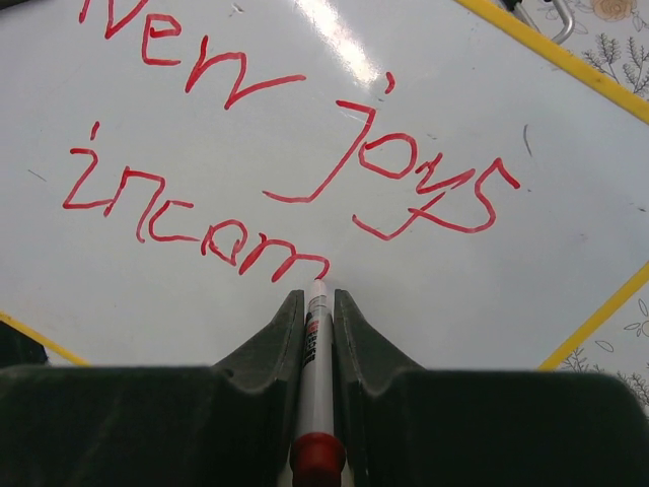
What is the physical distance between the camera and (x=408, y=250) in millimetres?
182

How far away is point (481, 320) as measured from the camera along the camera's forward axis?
0.184m

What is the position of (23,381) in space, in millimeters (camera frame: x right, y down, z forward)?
(-26, 11, 34)

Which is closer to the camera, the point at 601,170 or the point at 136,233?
the point at 601,170

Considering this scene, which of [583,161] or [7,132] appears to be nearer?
[583,161]

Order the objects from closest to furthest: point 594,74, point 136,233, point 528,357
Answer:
1. point 594,74
2. point 528,357
3. point 136,233

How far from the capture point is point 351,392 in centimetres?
6.7

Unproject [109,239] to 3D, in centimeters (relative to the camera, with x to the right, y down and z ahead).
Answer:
(-11.4, -0.4, 20.9)

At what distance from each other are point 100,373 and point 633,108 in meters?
0.190

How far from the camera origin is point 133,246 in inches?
8.19

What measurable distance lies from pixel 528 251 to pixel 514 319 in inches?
1.28

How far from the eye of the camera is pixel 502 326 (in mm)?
182

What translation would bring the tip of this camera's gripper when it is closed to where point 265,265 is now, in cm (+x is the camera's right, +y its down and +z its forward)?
(-2.8, -1.1, 4.9)

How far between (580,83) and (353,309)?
0.403 feet

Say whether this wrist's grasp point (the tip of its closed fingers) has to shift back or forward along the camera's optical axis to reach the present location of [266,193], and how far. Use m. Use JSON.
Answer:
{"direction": "forward", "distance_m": 0.037}

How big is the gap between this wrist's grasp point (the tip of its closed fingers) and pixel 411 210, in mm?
60

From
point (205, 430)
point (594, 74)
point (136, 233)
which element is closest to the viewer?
point (205, 430)

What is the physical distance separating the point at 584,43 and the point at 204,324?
1.100ft

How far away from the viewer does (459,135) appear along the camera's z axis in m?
0.163

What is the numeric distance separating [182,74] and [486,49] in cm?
12.8

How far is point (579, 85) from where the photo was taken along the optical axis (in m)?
0.150

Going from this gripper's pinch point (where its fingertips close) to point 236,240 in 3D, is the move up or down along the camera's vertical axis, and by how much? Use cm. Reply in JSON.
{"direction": "up", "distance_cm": 2.3}

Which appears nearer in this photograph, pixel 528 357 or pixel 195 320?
pixel 528 357

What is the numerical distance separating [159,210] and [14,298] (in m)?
0.117

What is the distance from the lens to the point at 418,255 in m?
0.182

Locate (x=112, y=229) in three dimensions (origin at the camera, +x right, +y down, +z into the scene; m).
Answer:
(-0.111, -0.010, 0.207)

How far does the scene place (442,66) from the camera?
15.7 cm
